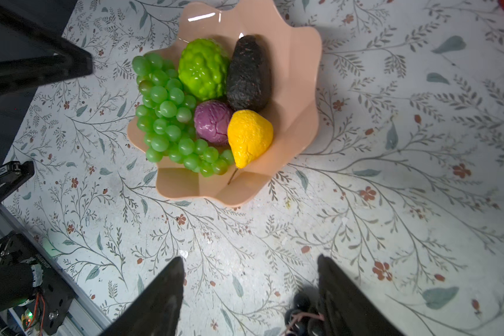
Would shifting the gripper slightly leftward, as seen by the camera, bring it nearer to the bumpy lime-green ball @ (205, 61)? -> Yes.
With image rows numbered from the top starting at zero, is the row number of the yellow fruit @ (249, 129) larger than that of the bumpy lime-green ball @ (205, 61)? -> Yes.
